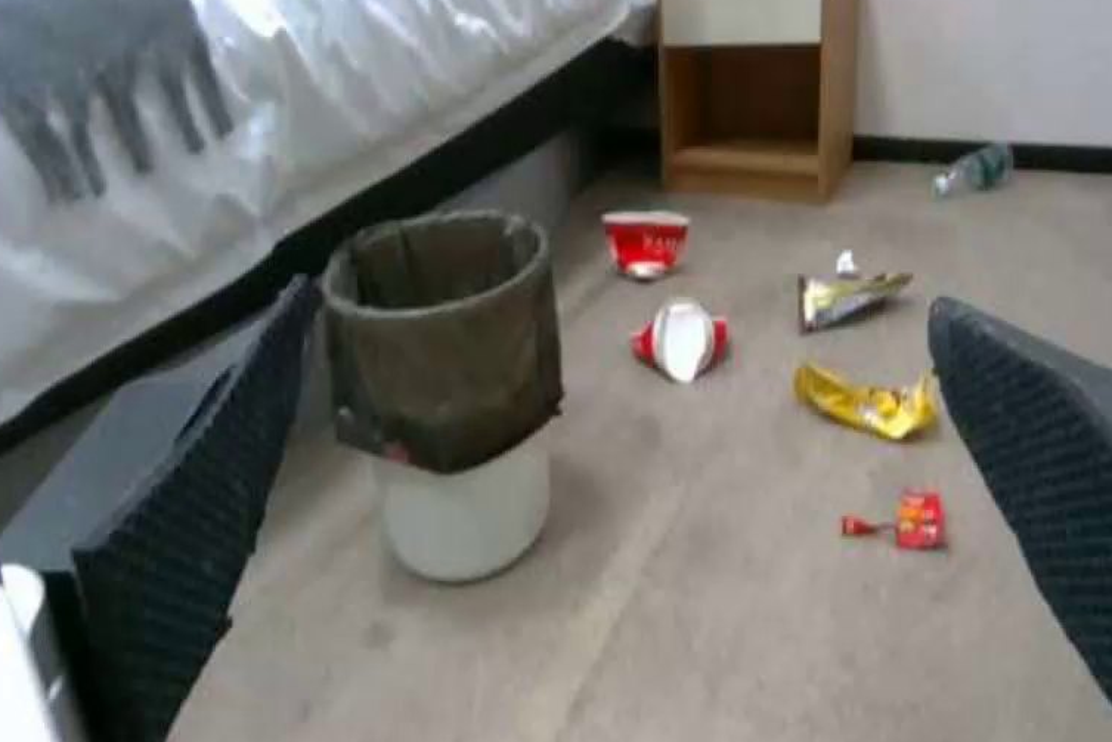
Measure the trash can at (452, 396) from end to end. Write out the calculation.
True size ≈ 24.2 cm
Edges: (332, 409), (561, 386)
Size in the image = √((561 − 332)² + (409 − 386)²) = 230 px
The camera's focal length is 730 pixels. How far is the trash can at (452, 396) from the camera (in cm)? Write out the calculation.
Depth = focal length × true size / size in the image = 730 × 24.2 / 230 = 76.8 cm
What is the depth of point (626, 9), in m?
1.492
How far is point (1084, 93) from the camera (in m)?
1.537
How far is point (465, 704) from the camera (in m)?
0.674
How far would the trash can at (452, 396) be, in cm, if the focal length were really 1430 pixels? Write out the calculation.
Depth = focal length × true size / size in the image = 1430 × 24.2 / 230 = 150.5 cm
